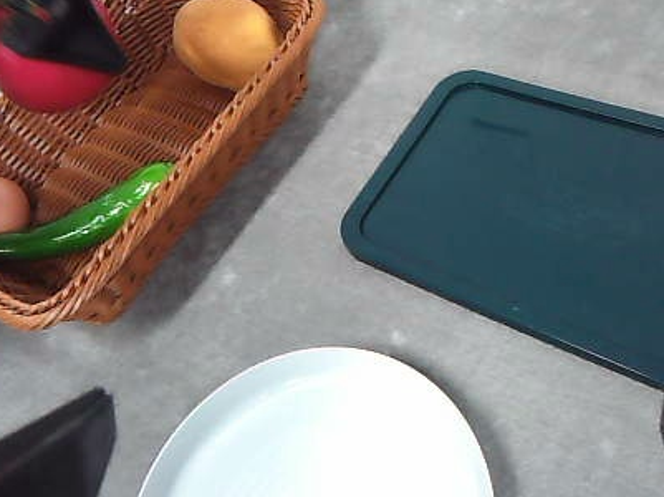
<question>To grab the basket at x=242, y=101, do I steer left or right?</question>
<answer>left</answer>
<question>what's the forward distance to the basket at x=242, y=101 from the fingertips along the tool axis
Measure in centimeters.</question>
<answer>36.2 cm</answer>
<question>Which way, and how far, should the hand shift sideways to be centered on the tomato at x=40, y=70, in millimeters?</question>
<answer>194 mm left</answer>
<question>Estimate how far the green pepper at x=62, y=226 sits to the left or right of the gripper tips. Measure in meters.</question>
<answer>0.209 m left</answer>
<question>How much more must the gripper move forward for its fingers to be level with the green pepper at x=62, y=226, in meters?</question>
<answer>0.347 m</answer>
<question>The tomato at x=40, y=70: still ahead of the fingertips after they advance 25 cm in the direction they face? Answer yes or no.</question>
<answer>yes</answer>
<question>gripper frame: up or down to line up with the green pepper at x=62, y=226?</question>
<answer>down</answer>
